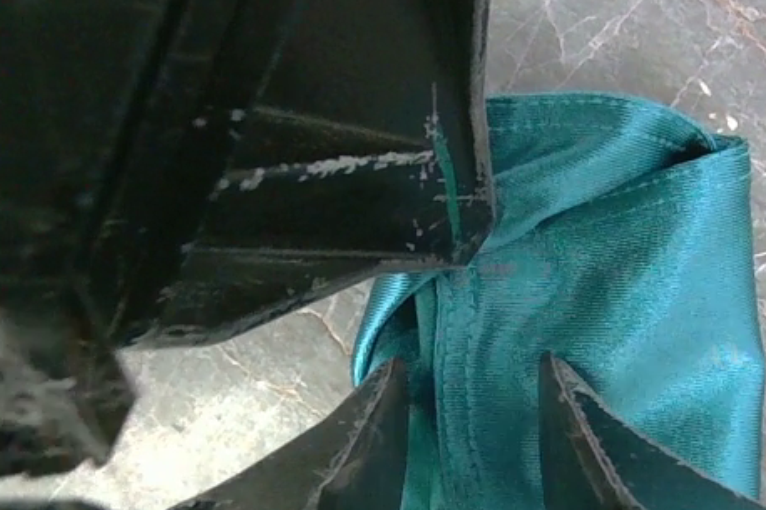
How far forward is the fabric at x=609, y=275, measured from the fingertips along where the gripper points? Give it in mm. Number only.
21
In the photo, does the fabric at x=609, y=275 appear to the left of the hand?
no
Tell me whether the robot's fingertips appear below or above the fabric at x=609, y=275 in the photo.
below
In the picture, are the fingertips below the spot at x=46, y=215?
yes
